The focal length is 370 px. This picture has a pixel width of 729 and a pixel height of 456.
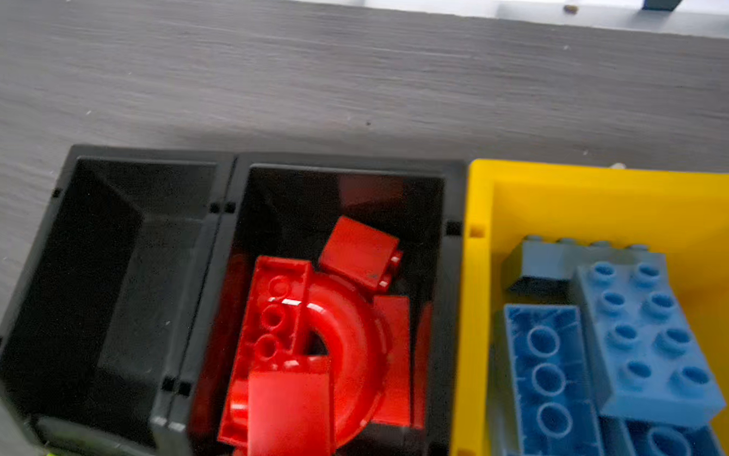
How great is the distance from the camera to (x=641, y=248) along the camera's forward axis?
0.733 feet

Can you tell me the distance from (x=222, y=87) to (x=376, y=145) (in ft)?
0.51

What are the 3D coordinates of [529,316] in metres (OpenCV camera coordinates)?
(0.077, 0.042, 0.198)

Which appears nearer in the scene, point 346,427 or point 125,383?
point 346,427

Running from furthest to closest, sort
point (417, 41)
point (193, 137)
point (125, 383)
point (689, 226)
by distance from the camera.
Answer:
point (417, 41) → point (193, 137) → point (125, 383) → point (689, 226)

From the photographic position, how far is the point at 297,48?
0.34m

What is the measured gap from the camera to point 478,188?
188mm

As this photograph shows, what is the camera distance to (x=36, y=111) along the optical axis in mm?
336

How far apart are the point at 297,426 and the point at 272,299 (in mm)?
128

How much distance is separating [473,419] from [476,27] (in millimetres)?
293

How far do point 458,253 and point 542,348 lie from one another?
0.06m

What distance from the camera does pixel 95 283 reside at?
0.740ft

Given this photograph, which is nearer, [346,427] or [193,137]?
[346,427]

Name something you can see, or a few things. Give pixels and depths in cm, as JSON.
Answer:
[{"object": "glossy red brick", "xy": [290, 444], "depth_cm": 7.8}]

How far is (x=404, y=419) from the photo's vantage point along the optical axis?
0.619ft

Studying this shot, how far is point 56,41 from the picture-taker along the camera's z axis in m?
0.37

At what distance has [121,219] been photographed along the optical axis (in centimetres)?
25.0

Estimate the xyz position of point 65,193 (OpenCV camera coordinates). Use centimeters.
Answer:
(-18.8, -2.2, 19.9)
